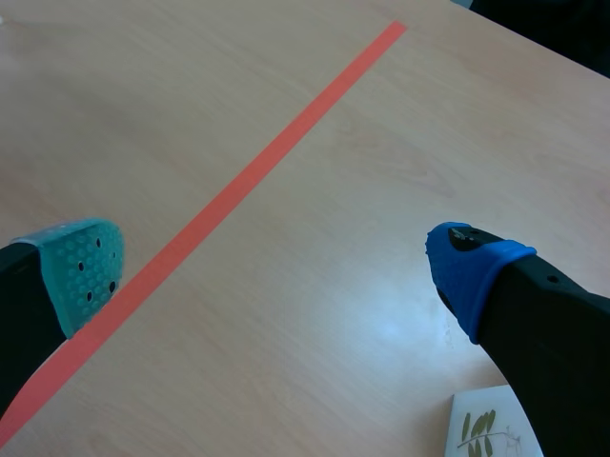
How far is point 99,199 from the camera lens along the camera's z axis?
0.316 metres

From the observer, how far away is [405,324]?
301 mm

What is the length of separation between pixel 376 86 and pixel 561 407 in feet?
1.306

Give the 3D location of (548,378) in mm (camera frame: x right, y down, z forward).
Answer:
(45, 29, 70)

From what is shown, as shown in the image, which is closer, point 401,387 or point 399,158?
point 401,387

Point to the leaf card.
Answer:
[485,431]

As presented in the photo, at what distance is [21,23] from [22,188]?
0.713ft

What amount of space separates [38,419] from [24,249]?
0.780 ft

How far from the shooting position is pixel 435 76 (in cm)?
43.4

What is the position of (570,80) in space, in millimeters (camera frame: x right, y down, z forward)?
(326, -184, 461)

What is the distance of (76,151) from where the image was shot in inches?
13.17

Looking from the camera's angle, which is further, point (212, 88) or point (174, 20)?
point (174, 20)

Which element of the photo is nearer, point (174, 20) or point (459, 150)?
point (459, 150)

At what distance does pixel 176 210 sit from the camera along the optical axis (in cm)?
32.0

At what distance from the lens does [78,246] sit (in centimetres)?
8.8

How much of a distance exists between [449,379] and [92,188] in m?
0.335

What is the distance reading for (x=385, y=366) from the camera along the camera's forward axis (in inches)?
11.22

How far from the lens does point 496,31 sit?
19.18 inches
